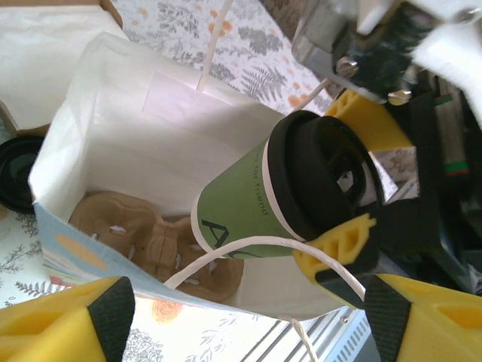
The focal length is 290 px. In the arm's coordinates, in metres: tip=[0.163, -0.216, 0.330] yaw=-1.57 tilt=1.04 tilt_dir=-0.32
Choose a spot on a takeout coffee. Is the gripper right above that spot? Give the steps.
Takeout coffee: at (260, 204)
Going straight down, the gripper lands at: (121, 329)
Offset right in the picture ≈ 0.027 m
Offset up in the picture ≈ 0.050 m
Picture right, in the arm's axes = (cos(yaw), sin(yaw)) = (cos(-1.57), sin(-1.57)) = (0.001, -1.000)
Picture up, in the arm's axes = (-sin(yaw), cos(yaw)) = (1.000, 0.001)
Move = offset right · picture right + offset up · picture up = 0.027 · (0.001, -1.000) + 0.050 · (1.000, 0.001) = (0.050, -0.027) m
New position = tip + move = (0.163, -0.216) + (0.050, -0.027) = (0.213, -0.243) m
Distance to move = √(0.050² + (-0.027)²) = 0.057 m
Lined up (within 0.02 m)? 0.057 ≥ 0.02, so no
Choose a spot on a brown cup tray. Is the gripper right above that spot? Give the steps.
Brown cup tray: at (143, 237)
Going straight down, the gripper lands at: (121, 329)
Offset right in the picture ≈ 0.005 m
Offset up in the picture ≈ 0.103 m
Picture right, in the arm's axes = (cos(yaw), sin(yaw)) = (cos(-1.57), sin(-1.57)) = (0.001, -1.000)
Picture up, in the arm's axes = (-sin(yaw), cos(yaw)) = (1.000, 0.001)
Move = offset right · picture right + offset up · picture up = 0.005 · (0.001, -1.000) + 0.103 · (1.000, 0.001) = (0.103, -0.005) m
New position = tip + move = (0.163, -0.216) + (0.103, -0.005) = (0.266, -0.221) m
Distance to move = √(0.103² + (-0.005)²) = 0.103 m
Lined up (within 0.02 m)? 0.103 ≥ 0.02, so no
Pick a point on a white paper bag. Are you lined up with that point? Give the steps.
White paper bag: at (128, 113)
Going straight down, the gripper lands at: (121, 329)
Offset right in the picture ≈ -0.046 m, after correcting for the viewing angle (in raw pixels, the point is right of the landing spot)
Offset up in the picture ≈ 0.158 m
Picture right, in the arm's axes = (cos(yaw), sin(yaw)) = (cos(-1.57), sin(-1.57)) = (0.001, -1.000)
Picture up, in the arm's axes = (-sin(yaw), cos(yaw)) = (1.000, 0.001)
Move = offset right · picture right + offset up · picture up = -0.046 · (0.001, -1.000) + 0.158 · (1.000, 0.001) = (0.158, 0.046) m
New position = tip + move = (0.163, -0.216) + (0.158, 0.046) = (0.321, -0.170) m
Distance to move = √(0.158² + 0.046²) = 0.165 m
Lined up (within 0.02 m)? 0.165 ≥ 0.02, so no
